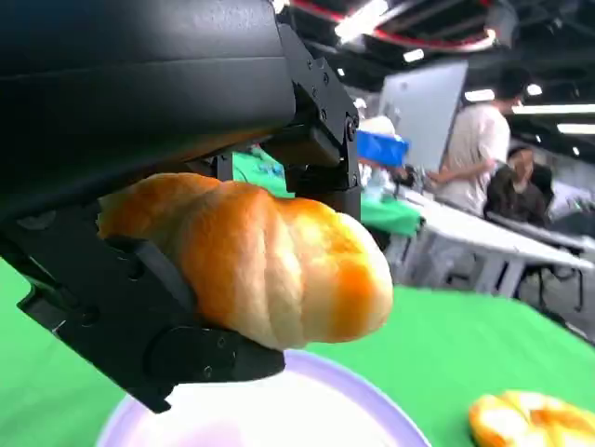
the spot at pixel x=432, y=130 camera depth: 126 cm
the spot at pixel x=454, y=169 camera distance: 214 cm
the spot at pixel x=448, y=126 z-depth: 120 cm
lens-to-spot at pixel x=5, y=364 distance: 25 cm
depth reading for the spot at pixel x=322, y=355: 36 cm
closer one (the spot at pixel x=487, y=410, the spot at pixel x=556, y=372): the spot at pixel x=487, y=410
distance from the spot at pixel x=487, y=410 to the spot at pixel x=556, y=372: 24 cm
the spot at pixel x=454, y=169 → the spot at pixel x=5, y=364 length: 223 cm
